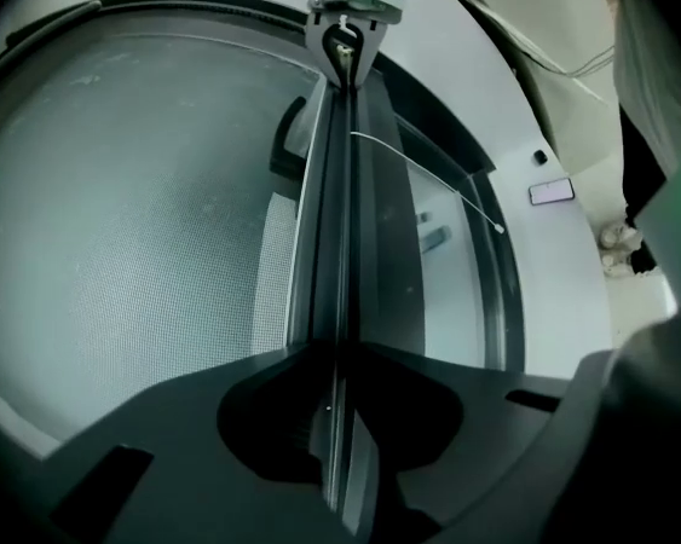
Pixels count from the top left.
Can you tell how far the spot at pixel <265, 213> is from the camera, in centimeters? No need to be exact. ~16 cm
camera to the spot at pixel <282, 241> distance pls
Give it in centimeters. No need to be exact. ~16 cm
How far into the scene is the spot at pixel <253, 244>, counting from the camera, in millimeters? ~162 mm
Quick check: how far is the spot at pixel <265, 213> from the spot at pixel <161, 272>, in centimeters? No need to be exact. ~12 cm
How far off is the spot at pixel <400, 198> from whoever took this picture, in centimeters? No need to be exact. ~17 cm
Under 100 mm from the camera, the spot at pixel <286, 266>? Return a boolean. false
